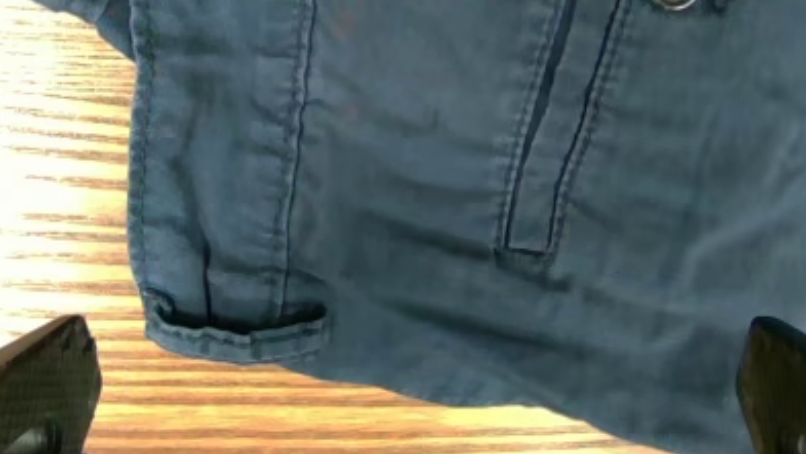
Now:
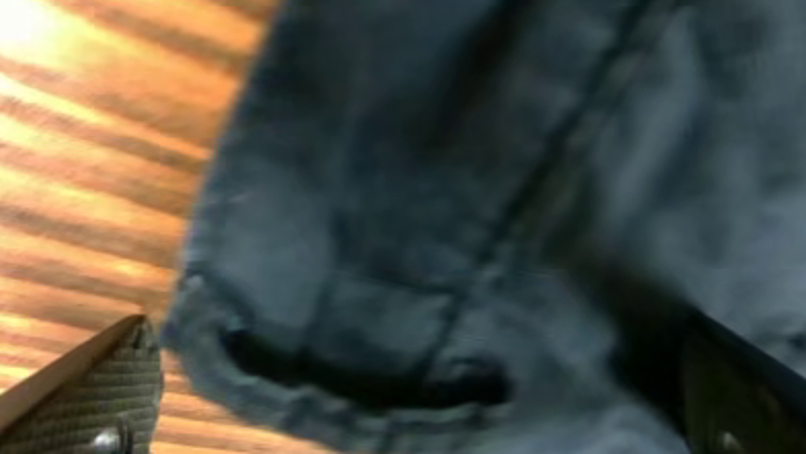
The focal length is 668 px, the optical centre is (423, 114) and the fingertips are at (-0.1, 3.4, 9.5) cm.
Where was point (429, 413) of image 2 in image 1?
[275, 331]
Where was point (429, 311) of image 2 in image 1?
[261, 280]
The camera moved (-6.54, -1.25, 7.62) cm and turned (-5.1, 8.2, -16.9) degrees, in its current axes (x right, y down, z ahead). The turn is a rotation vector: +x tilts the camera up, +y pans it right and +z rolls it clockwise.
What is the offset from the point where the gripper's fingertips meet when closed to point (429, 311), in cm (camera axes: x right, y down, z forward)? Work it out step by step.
In image 1: (261, 280)
Lens distortion: small
Corrected for the turn = (261, 280) rotated by (5.1, -8.2, 16.9) degrees = (125, 156)
Parallax in x = 125 − 429 = -304 px
Pixels from centre = 125 − 423 = -298 px
Depth = (focal length × move right − pixels from centre × move ahead) / parallax = (668 × (-6.54) − (-298) × 7.62) / (-304) = (-4368.72 − (-2270.76)) / (-304) = -2097.96 / (-304) = 6.9 cm
Right of the camera = (x − centre x) × depth / focal length = (429 − 423) × 6.9 / 668 = 0.1 cm
Down from the camera = (y − centre y) × depth / focal length = (311 − 114) × 6.9 / 668 = 2.0 cm
Offset = (right, down, depth) − fingertips = (0.1, 2.0, 6.9) − (-0.1, 3.4, 9.5) = (0.2, -1.4, -2.6) cm
Is that point where the fingertips would close? no
